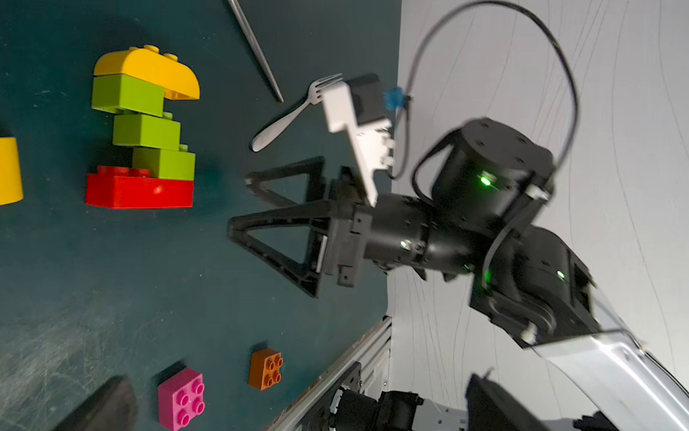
What depth would a depth sensor at the camera report for the surface at (45, 424)?
[A] 0.217m
[B] 0.105m
[C] 0.450m
[D] 0.051m
=> [A]
which one is more distant the surface at (564, 139) or the surface at (123, 272)
[A] the surface at (123, 272)
[B] the surface at (564, 139)
=> [B]
Please compute the straight-line distance between the surface at (249, 47) and the surface at (564, 139).
[A] 0.355m
[B] 0.637m
=> [B]
Let me know whether the surface at (550, 181) is farther from the camera than 0.5m.
[A] No
[B] Yes
=> [A]
Distance, the surface at (45, 424) to the surface at (30, 384)?
[A] 0.006m
[B] 0.013m
[C] 0.003m
[D] 0.029m
=> [D]
